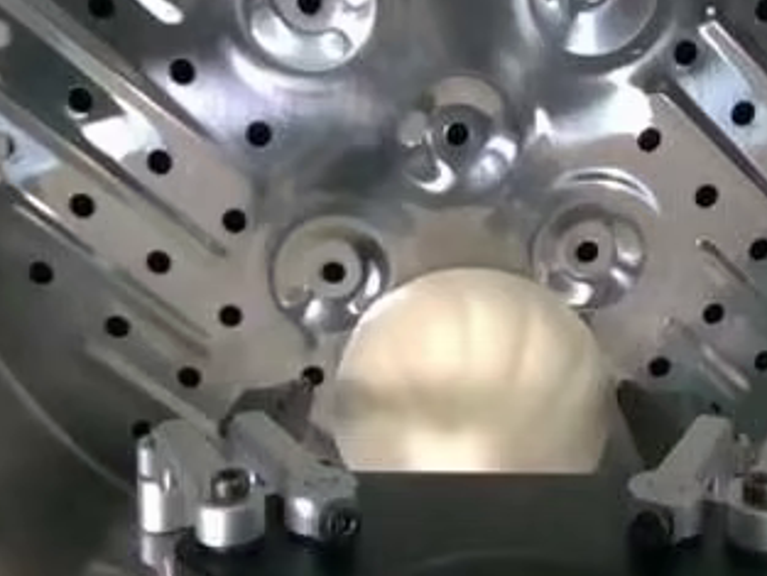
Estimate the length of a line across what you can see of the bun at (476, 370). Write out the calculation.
Actual size ≈ 7.9 cm
Opposite edges: (337, 368), (607, 372)
Size in the image = √((607 - 337)² + (372 - 368)²) = 270 px
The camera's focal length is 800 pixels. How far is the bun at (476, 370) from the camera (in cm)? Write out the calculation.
Distance = focal length · actual size / size in the image = 800 · 7.9 / 270 = 23.4 cm
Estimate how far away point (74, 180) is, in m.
0.21
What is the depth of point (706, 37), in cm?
21.3
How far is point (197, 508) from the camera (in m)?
0.14
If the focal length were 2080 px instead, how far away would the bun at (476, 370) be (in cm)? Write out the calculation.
Distance = focal length · actual size / size in the image = 2080 · 7.9 / 270 = 60.9 cm
